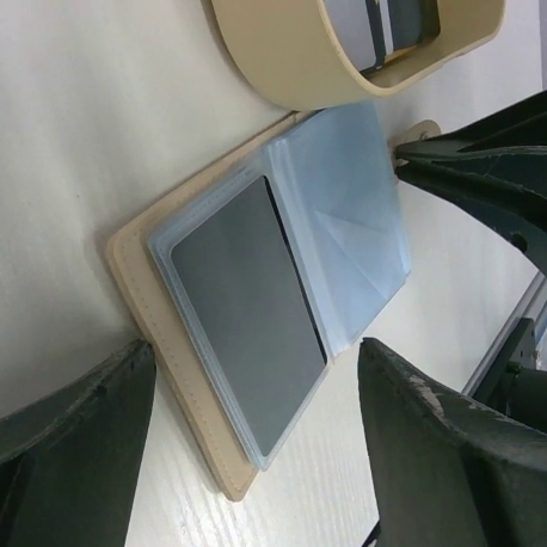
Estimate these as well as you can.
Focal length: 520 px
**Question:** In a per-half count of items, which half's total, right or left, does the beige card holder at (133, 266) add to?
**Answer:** left

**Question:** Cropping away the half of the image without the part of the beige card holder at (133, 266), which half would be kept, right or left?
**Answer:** left

